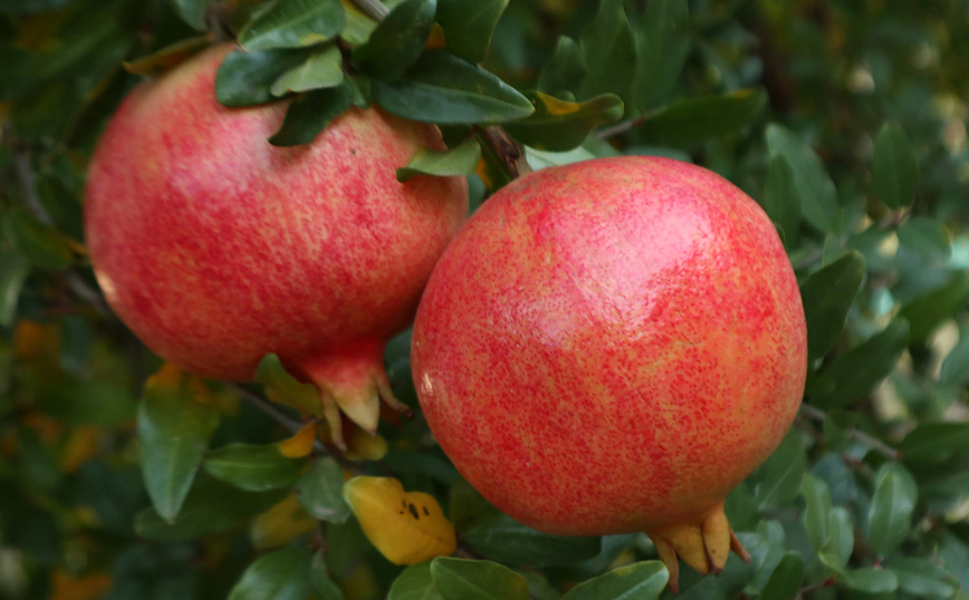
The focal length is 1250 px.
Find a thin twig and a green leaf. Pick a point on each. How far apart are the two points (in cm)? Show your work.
Thin twig: at (854, 433), depth ≈ 36.5 cm
Green leaf: at (451, 94), depth ≈ 30.0 cm
Offset across the image ≈ 14.6 cm
Depth offset = 36.5 − 30.0 = 6.5 cm
Straight-line distance = √(offset across the image² + depth offset²) = √(14.6² + 6.5²) = 16.0 cm
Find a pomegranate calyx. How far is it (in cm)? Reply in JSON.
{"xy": [697, 544], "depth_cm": 29.4}
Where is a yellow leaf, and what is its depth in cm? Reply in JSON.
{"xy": [400, 520], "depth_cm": 31.0}
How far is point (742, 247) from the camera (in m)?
0.279
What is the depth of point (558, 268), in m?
0.273
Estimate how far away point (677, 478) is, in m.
0.271
